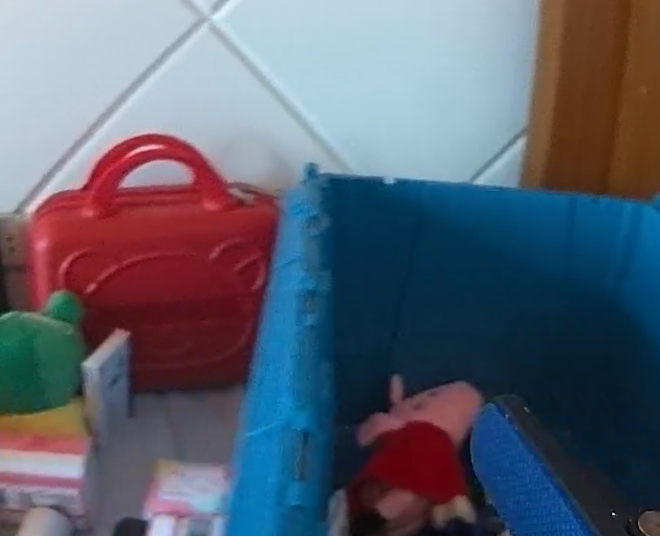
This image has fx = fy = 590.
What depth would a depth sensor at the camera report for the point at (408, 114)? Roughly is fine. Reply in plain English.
From the viewpoint of this photo, the point at (408, 114) is 75 centimeters away.
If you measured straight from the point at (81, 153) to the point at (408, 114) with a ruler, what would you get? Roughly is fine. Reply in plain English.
The segment joining the point at (81, 153) and the point at (408, 114) has a length of 42 centimeters.
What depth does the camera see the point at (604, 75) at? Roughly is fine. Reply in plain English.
Looking through the camera, the point at (604, 75) is about 68 centimeters away.
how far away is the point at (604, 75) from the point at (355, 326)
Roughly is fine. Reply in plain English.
The actual distance between the point at (355, 326) and the point at (604, 75) is close to 45 centimeters.
